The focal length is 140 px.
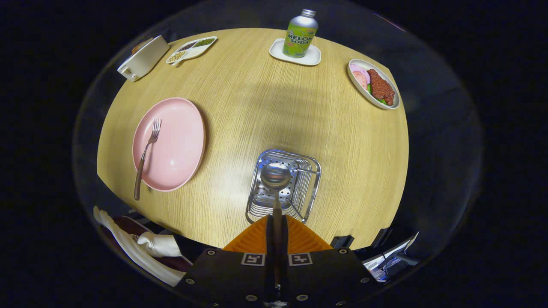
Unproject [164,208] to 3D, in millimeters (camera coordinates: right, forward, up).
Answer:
(-251, 217, -123)

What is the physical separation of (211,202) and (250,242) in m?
0.184

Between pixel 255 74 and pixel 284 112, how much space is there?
5.04 inches

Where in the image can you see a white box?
(143,58)

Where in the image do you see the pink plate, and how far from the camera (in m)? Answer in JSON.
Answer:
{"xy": [177, 141], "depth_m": 0.227}

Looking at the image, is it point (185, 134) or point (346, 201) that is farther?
point (346, 201)

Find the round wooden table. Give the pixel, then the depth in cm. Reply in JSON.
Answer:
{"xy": [257, 98], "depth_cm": 25.3}

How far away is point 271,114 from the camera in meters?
0.255

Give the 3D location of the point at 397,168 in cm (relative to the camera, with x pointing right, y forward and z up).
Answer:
(33.1, 28.0, -2.8)

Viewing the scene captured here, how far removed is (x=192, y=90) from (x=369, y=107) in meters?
0.428

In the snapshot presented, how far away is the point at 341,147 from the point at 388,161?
0.157m

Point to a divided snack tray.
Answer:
(192,49)

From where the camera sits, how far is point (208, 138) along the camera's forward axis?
24.1 cm

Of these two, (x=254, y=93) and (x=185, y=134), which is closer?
(x=185, y=134)

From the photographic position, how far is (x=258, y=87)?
25.4 cm

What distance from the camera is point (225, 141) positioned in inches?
9.62

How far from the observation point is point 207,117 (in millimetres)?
241

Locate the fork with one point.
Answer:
(139, 178)

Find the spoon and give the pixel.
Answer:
[276,176]

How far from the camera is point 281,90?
10.18 inches

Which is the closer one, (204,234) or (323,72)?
(204,234)

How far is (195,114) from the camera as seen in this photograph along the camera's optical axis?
22.5cm

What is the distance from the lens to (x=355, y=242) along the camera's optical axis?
26.1 centimetres
